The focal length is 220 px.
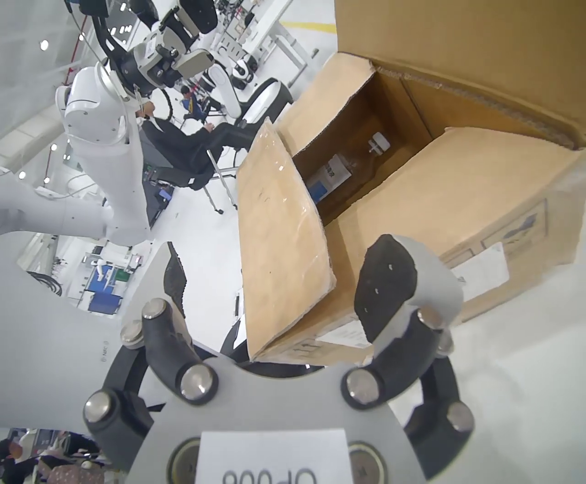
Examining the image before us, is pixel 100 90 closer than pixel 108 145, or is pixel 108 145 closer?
pixel 100 90

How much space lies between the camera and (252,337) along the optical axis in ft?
0.61

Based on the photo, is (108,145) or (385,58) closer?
(385,58)

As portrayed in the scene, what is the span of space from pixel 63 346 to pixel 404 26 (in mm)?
619

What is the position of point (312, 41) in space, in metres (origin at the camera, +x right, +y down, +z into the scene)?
(0.332, -2.283, 2.451)

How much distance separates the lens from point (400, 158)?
0.32 m

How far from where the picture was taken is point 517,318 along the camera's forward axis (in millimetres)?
172

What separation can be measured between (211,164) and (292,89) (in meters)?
1.33

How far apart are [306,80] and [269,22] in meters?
0.64

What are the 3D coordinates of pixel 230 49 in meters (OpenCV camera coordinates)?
(-0.974, -3.375, 3.810)

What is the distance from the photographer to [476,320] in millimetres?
196

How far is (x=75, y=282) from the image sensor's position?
11.875ft

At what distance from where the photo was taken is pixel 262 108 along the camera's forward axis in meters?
2.04

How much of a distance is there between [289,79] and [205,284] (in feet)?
8.13

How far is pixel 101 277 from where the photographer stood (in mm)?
3843

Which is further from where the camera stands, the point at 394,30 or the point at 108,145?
the point at 108,145

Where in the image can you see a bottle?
[340,171]

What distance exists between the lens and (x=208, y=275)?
2.20 meters
